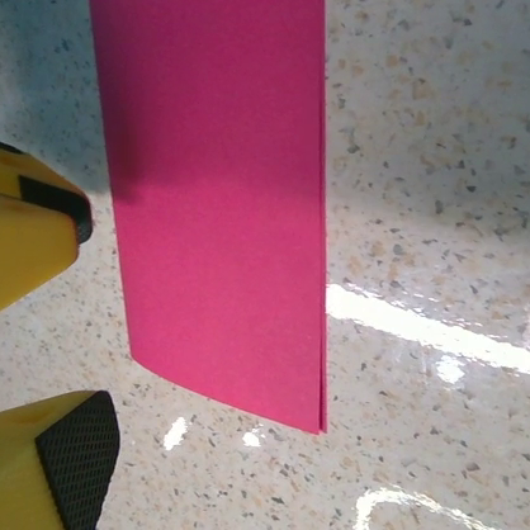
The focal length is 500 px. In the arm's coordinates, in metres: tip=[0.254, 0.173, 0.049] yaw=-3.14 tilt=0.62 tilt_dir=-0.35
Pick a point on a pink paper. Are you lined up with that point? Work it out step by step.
Pink paper: at (208, 10)
Spot straight below the gripper: (421, 330)
Offset right in the picture ~ -0.068 m
Offset up in the picture ~ 0.082 m
Picture right, in the arm's axes = (cos(yaw), sin(yaw)) = (cos(-3.14), sin(-3.14)) = (-1.000, -0.002)
Picture up, in the arm's axes = (-sin(yaw), cos(yaw)) = (0.002, -1.000)
Move = offset right * picture right + offset up * picture up = -0.068 * (-1.000, -0.002) + 0.082 * (0.002, -1.000) = (0.068, -0.082) m
Target = tip + move = (0.254, 0.173) + (0.068, -0.082) = (0.322, 0.091) m
Distance to move = sqrt(0.068**2 + (-0.082)**2) = 0.107 m
Lined up (within 0.02 m)? 0.107 >= 0.02, so no
